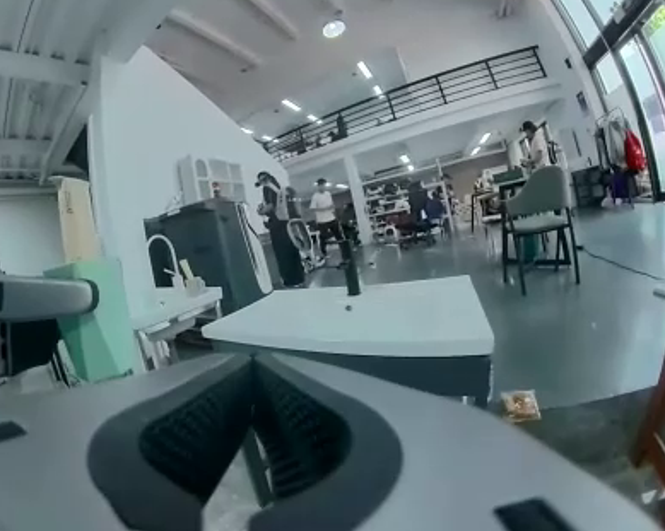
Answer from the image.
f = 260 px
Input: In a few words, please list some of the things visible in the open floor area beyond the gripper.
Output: People, a chair, tables and shelves
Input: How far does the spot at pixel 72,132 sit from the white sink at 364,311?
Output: ~3.46 metres
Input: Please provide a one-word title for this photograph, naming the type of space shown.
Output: Workshop
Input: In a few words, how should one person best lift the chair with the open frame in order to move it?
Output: By its frame, keeping it upright
